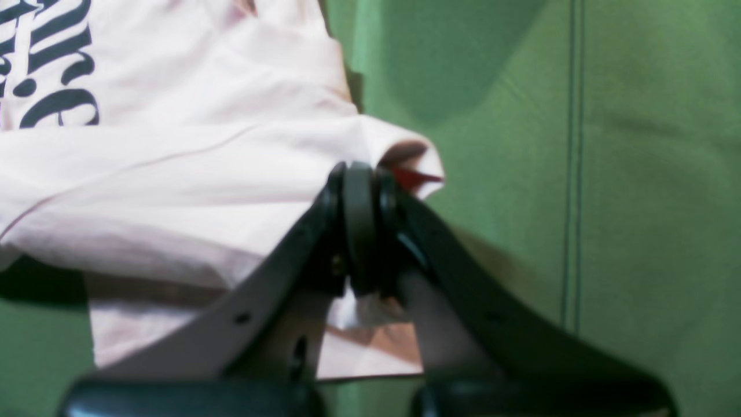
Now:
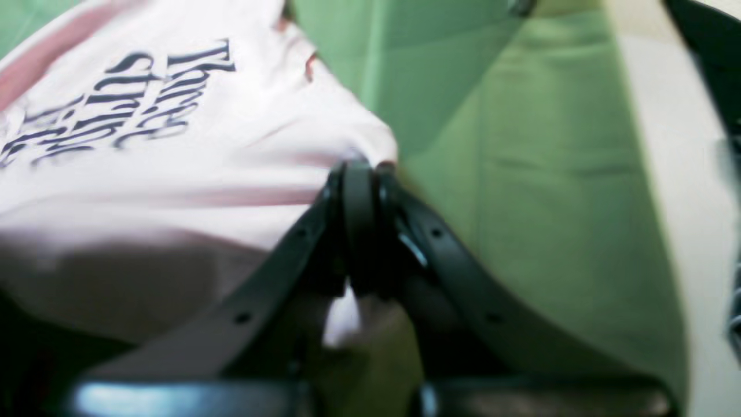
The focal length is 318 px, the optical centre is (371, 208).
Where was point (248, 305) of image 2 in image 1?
on the gripper
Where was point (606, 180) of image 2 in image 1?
out of view
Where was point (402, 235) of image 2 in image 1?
on the gripper
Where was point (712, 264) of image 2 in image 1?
out of view
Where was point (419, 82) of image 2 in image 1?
out of view
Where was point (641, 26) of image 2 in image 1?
out of view
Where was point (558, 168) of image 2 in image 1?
[714, 128]
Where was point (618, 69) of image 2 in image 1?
out of view
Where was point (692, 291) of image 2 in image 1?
out of view
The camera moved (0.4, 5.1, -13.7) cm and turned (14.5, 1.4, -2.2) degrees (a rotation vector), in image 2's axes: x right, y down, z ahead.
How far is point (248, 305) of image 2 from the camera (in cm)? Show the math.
In image 1: it moves with the camera, so can't triangulate
Depth by eye ≈ 6.2 cm
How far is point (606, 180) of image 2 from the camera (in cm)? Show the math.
In image 1: out of view, so can't triangulate
Depth by eye ≈ 32.8 cm
